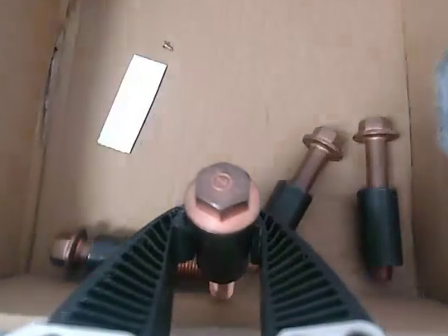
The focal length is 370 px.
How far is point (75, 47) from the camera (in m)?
0.199
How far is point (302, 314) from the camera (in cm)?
8.5
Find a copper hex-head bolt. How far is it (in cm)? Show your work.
Location: (376, 132)
Edges: (376, 117), (376, 187)
Size in pixels = 187 - 117 = 70 px
True size ≈ 3.5 cm
Distance from the camera = focal length · true size / size in pixels = 370 · 3.5 / 70 = 18.5 cm
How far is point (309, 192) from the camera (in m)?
0.189
